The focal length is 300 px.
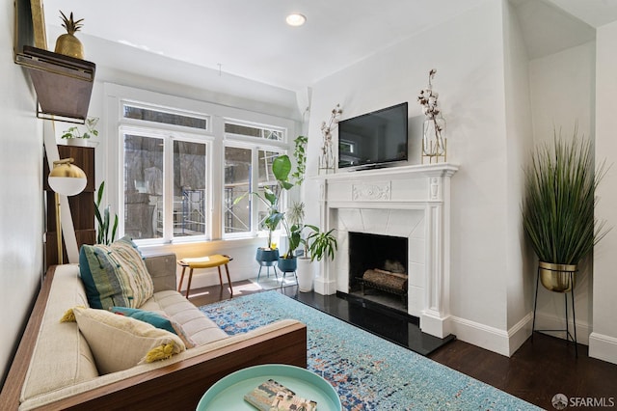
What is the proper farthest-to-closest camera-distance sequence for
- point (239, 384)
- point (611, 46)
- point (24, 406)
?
point (611, 46) → point (239, 384) → point (24, 406)

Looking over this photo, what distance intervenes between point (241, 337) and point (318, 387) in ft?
1.03

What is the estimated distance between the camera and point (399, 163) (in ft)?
10.1

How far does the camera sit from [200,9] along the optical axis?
2590 millimetres

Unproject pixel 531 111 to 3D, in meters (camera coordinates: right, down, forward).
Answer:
(2.09, -0.88, 2.82)

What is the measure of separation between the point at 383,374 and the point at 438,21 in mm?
3020

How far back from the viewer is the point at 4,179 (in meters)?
0.93

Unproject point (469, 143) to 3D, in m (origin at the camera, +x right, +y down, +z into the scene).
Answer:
(1.39, -0.53, 2.60)

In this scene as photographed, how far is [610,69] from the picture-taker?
227 cm

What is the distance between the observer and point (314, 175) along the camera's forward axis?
407cm

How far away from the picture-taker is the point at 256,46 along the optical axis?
3.24 meters

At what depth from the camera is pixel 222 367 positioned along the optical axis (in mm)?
930

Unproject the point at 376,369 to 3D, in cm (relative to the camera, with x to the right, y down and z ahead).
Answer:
(48, 116, 214)

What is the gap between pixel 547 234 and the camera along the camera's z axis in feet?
8.18

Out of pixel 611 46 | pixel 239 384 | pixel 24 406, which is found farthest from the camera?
pixel 611 46

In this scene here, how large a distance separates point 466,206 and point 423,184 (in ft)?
1.32

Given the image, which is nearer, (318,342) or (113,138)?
(318,342)

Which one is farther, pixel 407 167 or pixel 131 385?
pixel 407 167

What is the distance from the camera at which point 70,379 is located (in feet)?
2.53

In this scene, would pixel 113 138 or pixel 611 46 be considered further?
pixel 113 138

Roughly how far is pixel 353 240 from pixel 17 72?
316 centimetres

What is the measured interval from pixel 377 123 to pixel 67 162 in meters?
2.63

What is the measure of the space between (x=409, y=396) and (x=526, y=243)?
5.80 ft
